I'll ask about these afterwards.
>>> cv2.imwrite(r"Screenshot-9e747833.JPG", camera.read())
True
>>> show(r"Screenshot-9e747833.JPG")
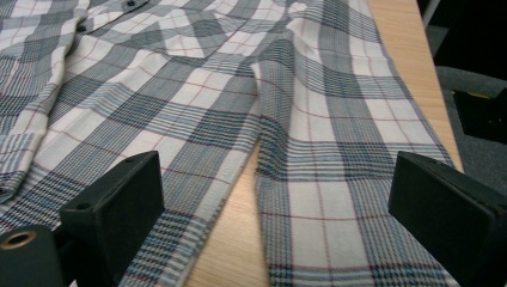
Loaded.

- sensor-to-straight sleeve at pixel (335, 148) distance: 0.189 m
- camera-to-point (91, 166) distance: 0.178 m
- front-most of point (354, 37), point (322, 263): Point (322, 263)
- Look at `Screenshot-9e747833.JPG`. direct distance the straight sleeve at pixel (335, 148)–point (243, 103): 0.083 m
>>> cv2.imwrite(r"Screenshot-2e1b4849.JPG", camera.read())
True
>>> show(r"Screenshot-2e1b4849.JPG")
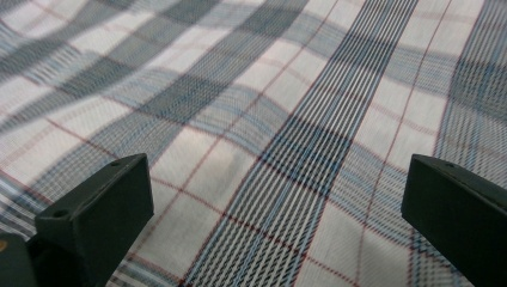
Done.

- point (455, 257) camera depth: 0.070 m
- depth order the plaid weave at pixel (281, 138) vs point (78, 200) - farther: The plaid weave at pixel (281, 138)
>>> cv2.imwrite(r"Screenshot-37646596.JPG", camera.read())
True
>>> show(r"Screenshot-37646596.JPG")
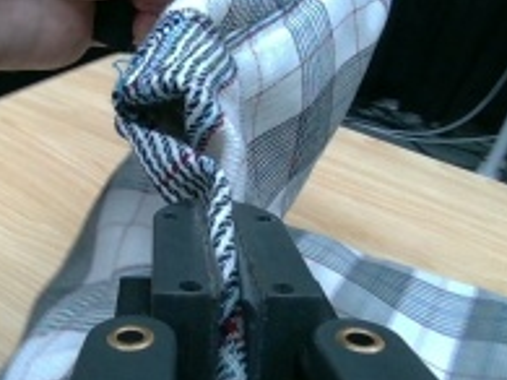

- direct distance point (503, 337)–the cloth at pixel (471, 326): 0.018 m
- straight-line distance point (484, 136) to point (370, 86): 0.443 m
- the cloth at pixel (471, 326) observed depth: 0.385 m
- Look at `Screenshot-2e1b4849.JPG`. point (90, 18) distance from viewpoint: 0.226 m
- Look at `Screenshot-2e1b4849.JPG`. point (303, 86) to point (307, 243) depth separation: 0.061 m
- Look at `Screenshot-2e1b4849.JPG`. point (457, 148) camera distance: 0.142 m
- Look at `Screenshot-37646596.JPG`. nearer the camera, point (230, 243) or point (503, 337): Point (230, 243)
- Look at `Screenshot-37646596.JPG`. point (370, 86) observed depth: 2.267 m
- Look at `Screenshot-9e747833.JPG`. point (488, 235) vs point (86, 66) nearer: Point (488, 235)
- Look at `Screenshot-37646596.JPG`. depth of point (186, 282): 0.080 m
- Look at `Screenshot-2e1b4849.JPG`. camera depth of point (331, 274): 0.105 m
